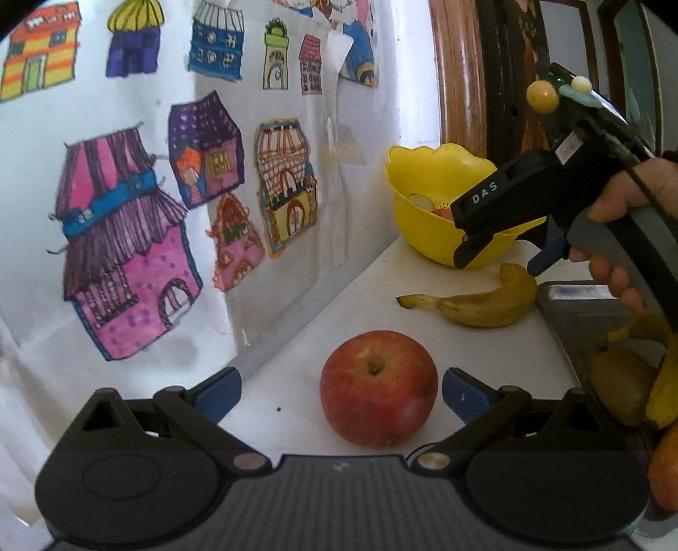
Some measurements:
Straight-line distance, the steel tray located at (581, 310) to the red apple located at (378, 388): 277 mm.
The red apple located at (378, 388) is at a depth of 152 mm.
Along the camera's viewing axis, the steel tray located at (581, 310) is 274 mm out.
The loose banana located at (479, 301) appears at a camera distance of 265 mm.
In this image, the depth of the white tabletop located at (365, 297) is roughly 320 mm.
Relative to the camera, the surface at (374, 82) is deeper than the surface at (223, 233) by 168 mm.
Seen from the camera, the surface at (259, 402) lies at a depth of 199 mm.
